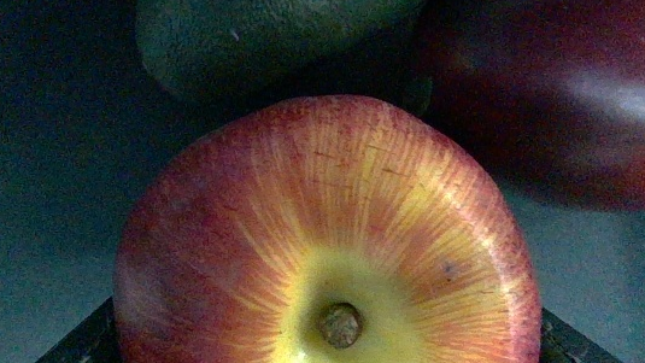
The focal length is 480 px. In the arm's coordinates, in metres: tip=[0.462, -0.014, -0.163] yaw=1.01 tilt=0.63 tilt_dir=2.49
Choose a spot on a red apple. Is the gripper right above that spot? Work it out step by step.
Red apple: pixel (329, 300)
Where the gripper would land: (318, 305)
Gap right in the image ≈ -0.004 m
Gap up in the image ≈ 0.004 m
Image right, in the arm's axes = (cos(yaw), sin(yaw)) = (cos(1.01), sin(1.01)) = (0.532, 0.847)
Image up, in the arm's axes = (-sin(yaw), cos(yaw)) = (-0.847, 0.532)
Move = gap right × image right + gap up × image up = -0.004 × (0.532, 0.847) + 0.004 × (-0.847, 0.532) = (-0.006, -0.001) m
Goal = tip + move = (0.462, -0.014) + (-0.006, -0.001) = (0.456, -0.015) m
Distance to move = √((-0.006)² + (-0.001)²) = 0.006 m
Lined up (within 0.02 m)? 0.006 < 0.02, so yes
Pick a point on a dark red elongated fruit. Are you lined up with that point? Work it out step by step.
Dark red elongated fruit: pixel (552, 59)
Where the gripper would land: (318, 305)
Gap right in the image ≈ 0.040 m
Gap up in the image ≈ 0.047 m
Image right, in the arm's axes = (cos(yaw), sin(yaw)) = (cos(1.01), sin(1.01)) = (0.532, 0.847)
Image up, in the arm's axes = (-sin(yaw), cos(yaw)) = (-0.847, 0.532)
Move = gap right × image right + gap up × image up = 0.040 × (0.532, 0.847) + 0.047 × (-0.847, 0.532) = (-0.019, 0.059) m
Goal = tip + move = (0.462, -0.014) + (-0.019, 0.059) = (0.443, 0.045) m
Distance to move = √((-0.019)² + 0.059²) = 0.062 m
Lined up (within 0.02 m)? 0.062 ≥ 0.02, so no
